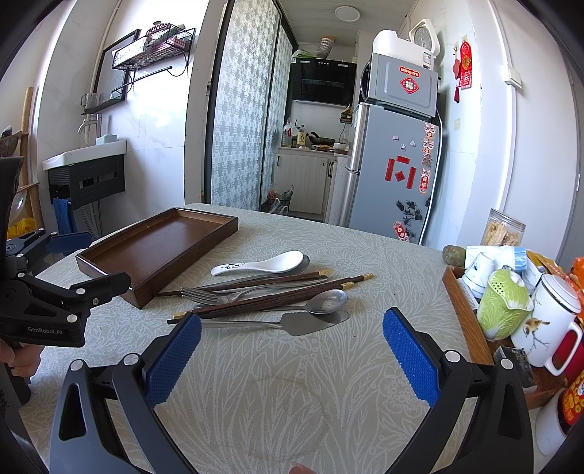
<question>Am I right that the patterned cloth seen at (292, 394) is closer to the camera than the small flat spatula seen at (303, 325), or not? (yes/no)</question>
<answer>yes</answer>
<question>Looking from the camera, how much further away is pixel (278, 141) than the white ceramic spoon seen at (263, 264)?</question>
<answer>about 190.5 centimeters</answer>
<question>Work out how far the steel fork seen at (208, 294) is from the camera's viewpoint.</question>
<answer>about 25.9 centimeters</answer>
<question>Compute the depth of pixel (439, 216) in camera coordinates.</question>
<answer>about 85.6 centimeters</answer>
